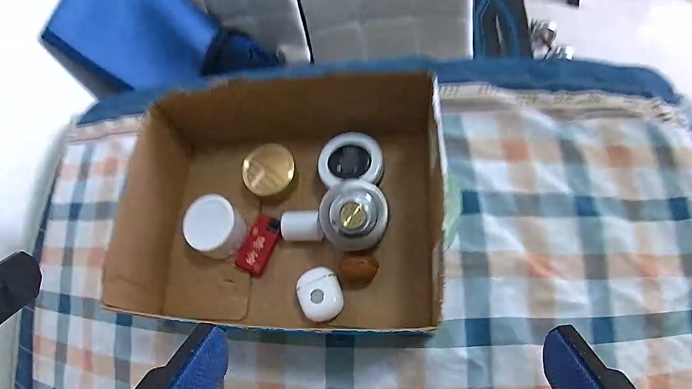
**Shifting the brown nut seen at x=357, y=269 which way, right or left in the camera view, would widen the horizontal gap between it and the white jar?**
right

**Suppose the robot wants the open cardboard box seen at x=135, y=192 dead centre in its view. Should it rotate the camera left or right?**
left

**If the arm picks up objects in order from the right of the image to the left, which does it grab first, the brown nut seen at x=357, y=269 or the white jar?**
the brown nut

